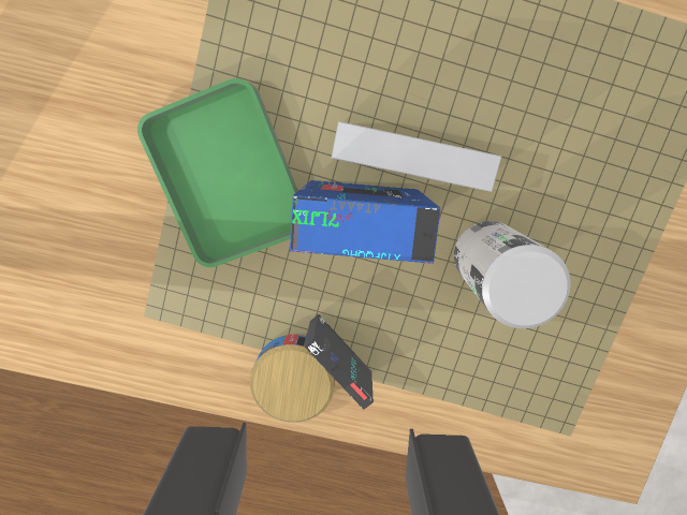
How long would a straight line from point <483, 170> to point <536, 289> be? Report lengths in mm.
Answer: About 108 mm
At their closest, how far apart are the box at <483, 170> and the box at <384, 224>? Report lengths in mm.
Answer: About 15 mm
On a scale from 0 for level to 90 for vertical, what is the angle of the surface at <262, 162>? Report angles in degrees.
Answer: About 0 degrees
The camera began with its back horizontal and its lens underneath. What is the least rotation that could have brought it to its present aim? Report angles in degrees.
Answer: About 13 degrees
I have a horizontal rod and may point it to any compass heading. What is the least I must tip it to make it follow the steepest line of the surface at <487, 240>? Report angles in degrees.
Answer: About 90 degrees
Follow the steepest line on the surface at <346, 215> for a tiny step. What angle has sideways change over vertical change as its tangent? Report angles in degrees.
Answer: About 90 degrees
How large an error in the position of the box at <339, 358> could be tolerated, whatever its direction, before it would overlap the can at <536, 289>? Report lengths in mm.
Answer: About 136 mm
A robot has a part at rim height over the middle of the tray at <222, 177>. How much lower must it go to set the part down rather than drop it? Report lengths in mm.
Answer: About 20 mm
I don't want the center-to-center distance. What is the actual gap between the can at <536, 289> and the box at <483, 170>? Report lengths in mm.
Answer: About 35 mm
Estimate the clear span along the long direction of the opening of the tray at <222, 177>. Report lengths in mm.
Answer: About 144 mm
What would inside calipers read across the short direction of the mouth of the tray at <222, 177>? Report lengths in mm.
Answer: About 107 mm
